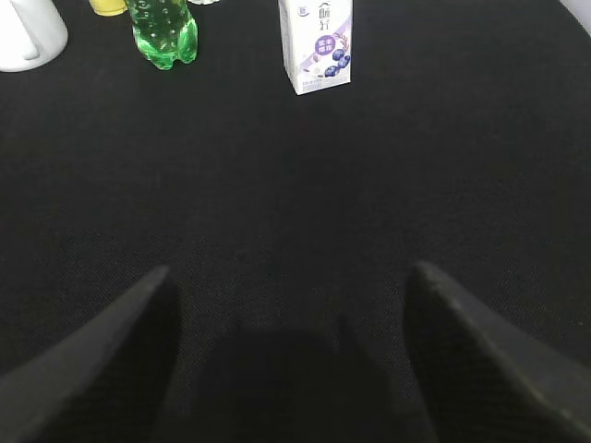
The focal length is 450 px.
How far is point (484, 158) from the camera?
0.323 m

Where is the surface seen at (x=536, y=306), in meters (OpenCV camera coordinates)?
(0.135, 0.058, 0.258)

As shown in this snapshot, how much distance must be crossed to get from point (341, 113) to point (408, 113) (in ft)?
0.172

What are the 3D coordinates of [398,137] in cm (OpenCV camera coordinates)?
(7.6, -5.1, 34.1)

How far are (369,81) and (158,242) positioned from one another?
0.214m

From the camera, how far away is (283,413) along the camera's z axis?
0.236 m

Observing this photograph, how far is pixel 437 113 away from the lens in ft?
1.154

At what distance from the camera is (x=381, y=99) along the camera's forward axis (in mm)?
366

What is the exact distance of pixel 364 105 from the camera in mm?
364

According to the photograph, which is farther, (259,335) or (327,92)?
(327,92)

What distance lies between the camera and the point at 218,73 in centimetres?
40.1

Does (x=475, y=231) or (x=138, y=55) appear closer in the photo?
(x=475, y=231)

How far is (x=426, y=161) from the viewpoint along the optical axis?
1.066 feet

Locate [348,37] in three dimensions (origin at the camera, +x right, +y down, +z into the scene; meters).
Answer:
(0.039, -0.128, 0.348)

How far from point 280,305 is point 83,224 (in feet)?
0.501

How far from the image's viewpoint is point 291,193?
0.318 m

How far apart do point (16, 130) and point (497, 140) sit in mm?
380

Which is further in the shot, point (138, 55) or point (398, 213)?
point (138, 55)

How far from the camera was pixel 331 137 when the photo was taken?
0.347 m

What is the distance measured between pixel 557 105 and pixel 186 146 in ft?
0.933

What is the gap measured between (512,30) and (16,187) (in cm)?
42.8
